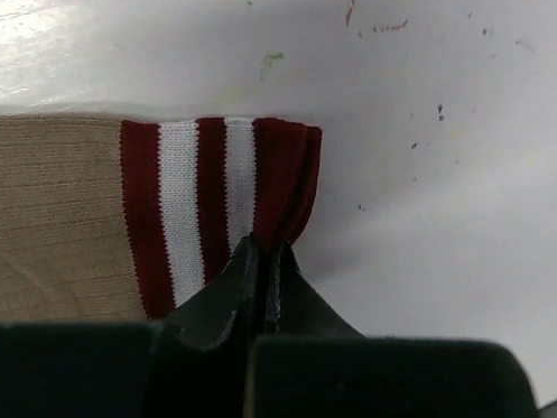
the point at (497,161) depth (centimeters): 17.8
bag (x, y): not in the image
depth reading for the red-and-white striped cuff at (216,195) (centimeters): 14.3
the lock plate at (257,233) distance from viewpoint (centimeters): not visible
